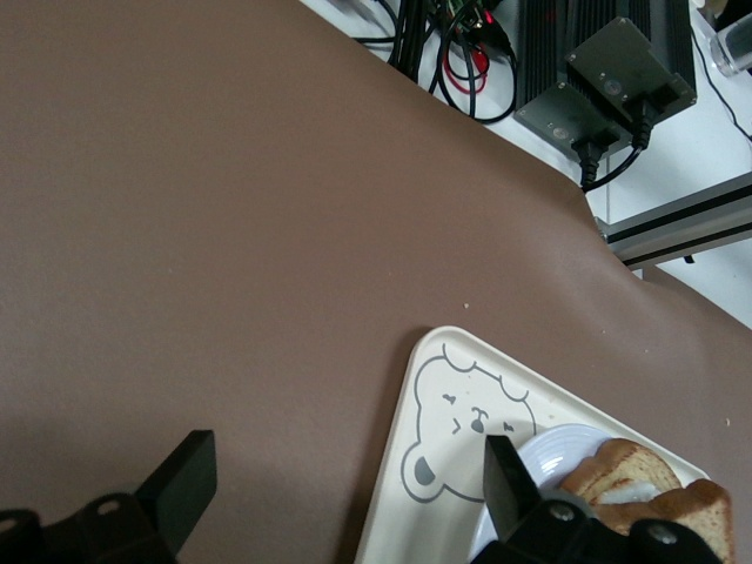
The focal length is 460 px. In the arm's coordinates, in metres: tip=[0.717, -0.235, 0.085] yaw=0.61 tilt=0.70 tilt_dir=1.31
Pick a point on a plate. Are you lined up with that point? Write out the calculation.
Plate: pixel (555, 451)
Where the gripper would land if lowered straight down: (268, 456)
Gap right in the picture ≈ 0.191 m
Gap up in the picture ≈ -0.002 m
Picture right, in the arm's axes = (cos(yaw), sin(yaw)) = (cos(0.61), sin(0.61)) = (0.820, 0.573)
Picture up, in the arm's axes = (-sin(yaw), cos(yaw)) = (-0.573, 0.820)
Move = gap right × picture right + gap up × picture up = 0.191 × (0.820, 0.573) + (-0.002) × (-0.573, 0.820) = (0.158, 0.108) m
Target = tip + move = (0.717, -0.235) + (0.158, 0.108) = (0.875, -0.127) m
Length of the move = √(0.158² + 0.108²) = 0.191 m
Lined up (within 0.02 m)? 0.191 ≥ 0.02, so no
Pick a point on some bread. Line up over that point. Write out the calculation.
Bread: pixel (623, 458)
Where the gripper would land if lowered straight down: (268, 456)
Gap right in the picture ≈ 0.233 m
Gap up in the picture ≈ -0.008 m
Picture right, in the arm's axes = (cos(yaw), sin(yaw)) = (cos(0.61), sin(0.61)) = (0.820, 0.573)
Picture up, in the arm's axes = (-sin(yaw), cos(yaw)) = (-0.573, 0.820)
Move = gap right × picture right + gap up × picture up = 0.233 × (0.820, 0.573) + (-0.008) × (-0.573, 0.820) = (0.196, 0.127) m
Target = tip + move = (0.717, -0.235) + (0.196, 0.127) = (0.913, -0.108) m
Length of the move = √(0.196² + 0.127²) = 0.234 m
Lined up before moving (within 0.02 m)? 0.234 ≥ 0.02, so no
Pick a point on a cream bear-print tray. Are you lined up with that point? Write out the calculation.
Cream bear-print tray: pixel (465, 393)
Where the gripper would land if lowered straight down: (268, 456)
Gap right in the picture ≈ 0.138 m
Gap up in the picture ≈ 0.038 m
Picture right, in the arm's axes = (cos(yaw), sin(yaw)) = (cos(0.61), sin(0.61)) = (0.820, 0.573)
Picture up, in the arm's axes = (-sin(yaw), cos(yaw)) = (-0.573, 0.820)
Move = gap right × picture right + gap up × picture up = 0.138 × (0.820, 0.573) + 0.038 × (-0.573, 0.820) = (0.091, 0.110) m
Target = tip + move = (0.717, -0.235) + (0.091, 0.110) = (0.808, -0.125) m
Length of the move = √(0.091² + 0.110²) = 0.143 m
Lined up (within 0.02 m)? 0.143 ≥ 0.02, so no
